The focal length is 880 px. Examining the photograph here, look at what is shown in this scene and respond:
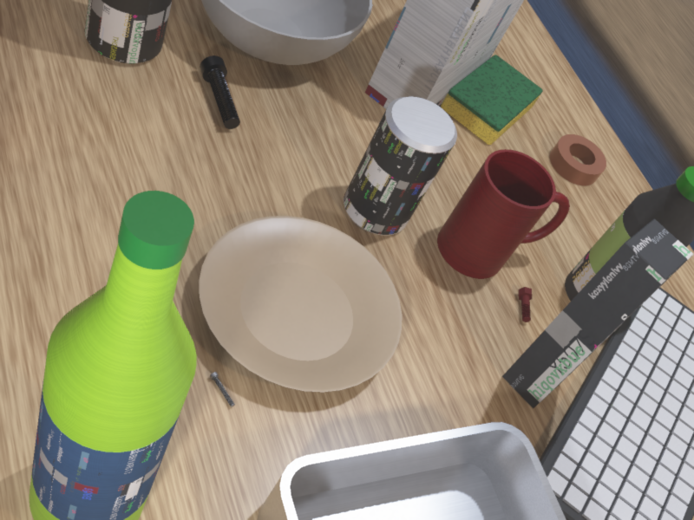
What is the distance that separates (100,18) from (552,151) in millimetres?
496

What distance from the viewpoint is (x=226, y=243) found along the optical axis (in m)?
0.740

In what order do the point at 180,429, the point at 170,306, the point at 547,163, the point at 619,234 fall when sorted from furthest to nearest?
the point at 547,163 > the point at 619,234 > the point at 180,429 > the point at 170,306

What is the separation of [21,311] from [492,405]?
388 millimetres

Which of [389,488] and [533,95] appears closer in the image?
[389,488]

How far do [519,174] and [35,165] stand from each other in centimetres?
42.8

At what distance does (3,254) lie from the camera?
2.257 feet

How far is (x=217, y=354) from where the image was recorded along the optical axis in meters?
0.696

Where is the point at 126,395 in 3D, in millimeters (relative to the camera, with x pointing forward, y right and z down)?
(431, -107, 66)

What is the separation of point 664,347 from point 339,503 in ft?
1.226

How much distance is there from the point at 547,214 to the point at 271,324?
1.157 ft

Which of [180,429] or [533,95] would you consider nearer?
[180,429]

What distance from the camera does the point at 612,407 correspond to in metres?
0.776

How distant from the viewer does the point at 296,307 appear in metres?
0.743

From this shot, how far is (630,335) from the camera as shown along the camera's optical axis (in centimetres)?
83.2

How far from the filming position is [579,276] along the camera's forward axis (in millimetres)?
846

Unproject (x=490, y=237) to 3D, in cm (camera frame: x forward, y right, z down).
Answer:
(79.0, 12.8, -2.1)

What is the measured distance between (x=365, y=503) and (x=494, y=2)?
495mm

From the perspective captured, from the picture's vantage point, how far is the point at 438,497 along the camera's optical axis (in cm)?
68.0

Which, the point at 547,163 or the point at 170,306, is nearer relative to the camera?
the point at 170,306

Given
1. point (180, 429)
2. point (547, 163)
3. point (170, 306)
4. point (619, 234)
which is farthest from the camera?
point (547, 163)

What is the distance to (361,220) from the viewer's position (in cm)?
81.6

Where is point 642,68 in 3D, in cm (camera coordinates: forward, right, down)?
(107.2, 35.8, -23.2)
